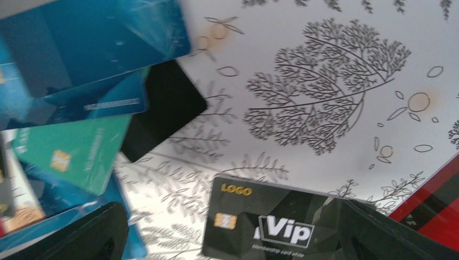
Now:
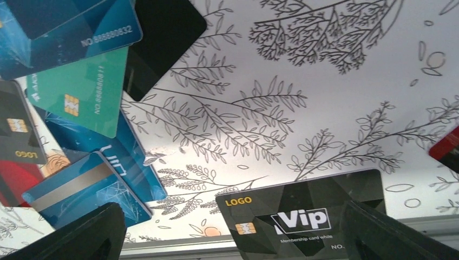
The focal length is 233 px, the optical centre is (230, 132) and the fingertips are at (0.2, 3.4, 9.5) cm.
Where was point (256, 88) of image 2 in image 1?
[245, 160]
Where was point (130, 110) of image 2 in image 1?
[122, 170]
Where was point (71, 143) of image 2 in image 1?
[50, 197]
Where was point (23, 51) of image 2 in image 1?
[19, 107]
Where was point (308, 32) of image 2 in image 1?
[292, 120]
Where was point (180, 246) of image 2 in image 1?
out of view
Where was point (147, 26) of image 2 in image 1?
[153, 101]
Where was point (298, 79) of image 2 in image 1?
[282, 156]
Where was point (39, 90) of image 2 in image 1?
[27, 143]
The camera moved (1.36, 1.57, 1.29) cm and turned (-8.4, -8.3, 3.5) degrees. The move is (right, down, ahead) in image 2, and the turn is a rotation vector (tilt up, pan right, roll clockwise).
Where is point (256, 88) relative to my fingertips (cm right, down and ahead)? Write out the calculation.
In image 1: (245, 160)
Lens distortion: small
Corrected for the turn = (245, 160) rotated by (8.4, 8.3, -3.5) degrees = (280, 124)
Shift in y = 124 - 88 = 36 px
Pixels from centre = 124 - 132 = -8 px
Depth = (focal length * move down - pixels from centre * move ahead) / shift = (233 * 1.57 - (-8) * 1.29) / 36 = (365.81 - (-10.32)) / 36 = 376.13 / 36 = 10.4 cm
Right of the camera = (x - centre x) * depth / focal length = (256 - 230) * 10.4 / 233 = 1.2 cm
Down from the camera = (y - centre y) * depth / focal length = (88 - 132) * 10.4 / 233 = -2.0 cm
From the fingertips = (right, down, depth) - fingertips = (1.2, -2.0, 10.4) - (0.2, 3.4, 9.5) = (1.0, -5.4, 0.9) cm
Is that point where the fingertips would close? no
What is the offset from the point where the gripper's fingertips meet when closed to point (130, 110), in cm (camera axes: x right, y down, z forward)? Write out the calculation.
In image 1: (122, 170)
Lens distortion: small
Corrected for the turn = (122, 170) rotated by (8.4, 8.3, -3.5) degrees = (163, 139)
Shift in x = 163 - 130 = 33 px
Pixels from centre = 163 - 230 = -67 px
Depth = (focal length * move right - pixels from centre * move ahead) / shift = (233 * 1.36 - (-67) * 1.29) / 33 = (316.88 - (-86.43)) / 33 = 403.31 / 33 = 12.2 cm
Right of the camera = (x - centre x) * depth / focal length = (130 - 230) * 12.2 / 233 = -5.2 cm
Down from the camera = (y - centre y) * depth / focal length = (110 - 132) * 12.2 / 233 = -1.2 cm
From the fingertips = (right, down, depth) - fingertips = (-5.2, -1.2, 12.2) - (0.2, 3.4, 9.5) = (-5.4, -4.6, 2.7) cm
Is that point where the fingertips would close? no
